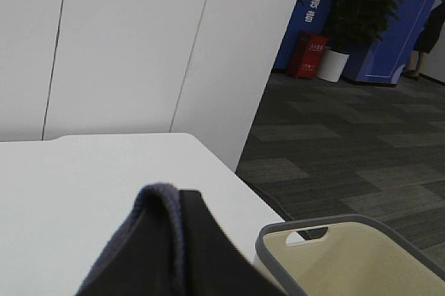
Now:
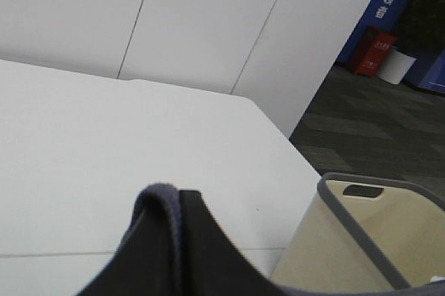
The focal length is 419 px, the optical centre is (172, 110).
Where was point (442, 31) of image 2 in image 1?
[368, 26]
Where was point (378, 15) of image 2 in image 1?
[307, 20]
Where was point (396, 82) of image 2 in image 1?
[335, 80]
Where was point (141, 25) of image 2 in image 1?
[58, 79]
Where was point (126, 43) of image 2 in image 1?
[45, 100]
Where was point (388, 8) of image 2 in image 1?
[315, 12]
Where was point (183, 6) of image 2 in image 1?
[101, 52]
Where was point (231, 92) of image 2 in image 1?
[170, 129]
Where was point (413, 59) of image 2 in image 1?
[347, 56]
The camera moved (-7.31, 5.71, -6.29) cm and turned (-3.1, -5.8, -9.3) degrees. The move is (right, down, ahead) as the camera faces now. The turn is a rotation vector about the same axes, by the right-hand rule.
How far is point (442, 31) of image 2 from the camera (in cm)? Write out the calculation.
Match in image 1: (368, 26)
Lens distortion: small
Corrected for the turn = (368, 26) rotated by (3.1, 5.8, 9.3) degrees = (439, 36)
Shift in y = 36 - 31 = 5 px, too small to triangulate
Depth by eye ≈ 486.4 cm
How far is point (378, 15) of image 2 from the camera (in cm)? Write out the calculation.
Match in image 1: (307, 20)
Lens distortion: small
Corrected for the turn = (307, 20) rotated by (3.1, 5.8, 9.3) degrees = (373, 20)
Shift in x = 373 - 378 = -5 px, too small to triangulate
Depth by eye ≈ 497.7 cm
